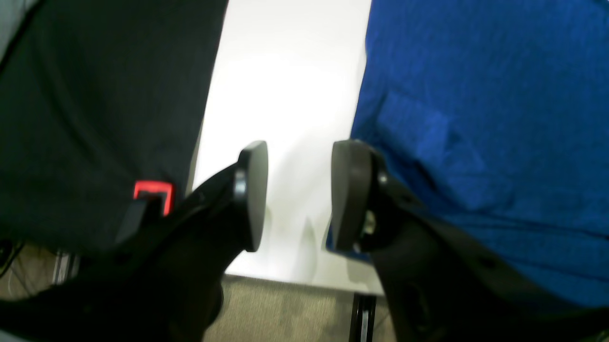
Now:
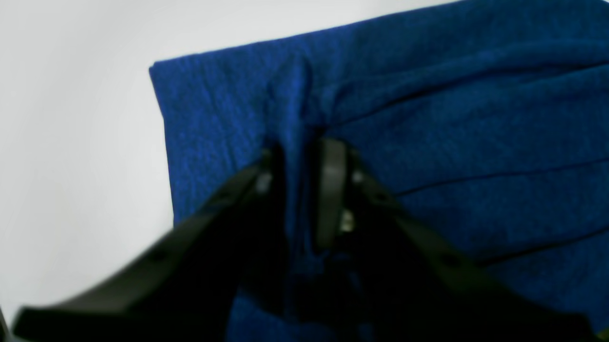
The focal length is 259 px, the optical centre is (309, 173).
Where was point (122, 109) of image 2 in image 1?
[346, 74]
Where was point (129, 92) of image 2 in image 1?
[354, 67]
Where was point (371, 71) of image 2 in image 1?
[490, 108]
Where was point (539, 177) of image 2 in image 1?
[558, 196]
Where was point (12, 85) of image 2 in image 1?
[282, 34]
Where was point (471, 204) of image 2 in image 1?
[520, 197]
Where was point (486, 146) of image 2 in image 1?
[536, 169]
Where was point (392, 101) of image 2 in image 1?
[497, 128]
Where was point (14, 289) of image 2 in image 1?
[234, 152]
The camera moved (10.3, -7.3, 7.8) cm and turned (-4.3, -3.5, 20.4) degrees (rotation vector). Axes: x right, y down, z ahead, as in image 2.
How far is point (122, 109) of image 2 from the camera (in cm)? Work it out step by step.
Same point in image 1: (346, 74)
Lens distortion: small
Corrected for the turn = (346, 74) rotated by (4.3, 3.5, -20.4) degrees = (321, 41)
Shift in x = 321 − 122 = 199 px
Pixels from centre = 321 − 309 = 12 px
Depth = (focal length × move right − pixels from centre × move ahead) / shift = (259 × 10.3 − 12 × 7.8) / 199 = (2667.7 − 93.6) / 199 = 2574.1 / 199 = 12.9 cm
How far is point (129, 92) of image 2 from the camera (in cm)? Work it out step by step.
Same point in image 1: (354, 67)
Lens distortion: small
Corrected for the turn = (354, 67) rotated by (4.3, 3.5, -20.4) degrees = (327, 30)
Shift in x = 327 − 129 = 198 px
Pixels from centre = 327 − 309 = 18 px
Depth = (focal length × move right − pixels from centre × move ahead) / shift = (259 × 10.3 − 18 × 7.8) / 198 = (2667.7 − 140.4) / 198 = 2527.3 / 198 = 12.8 cm
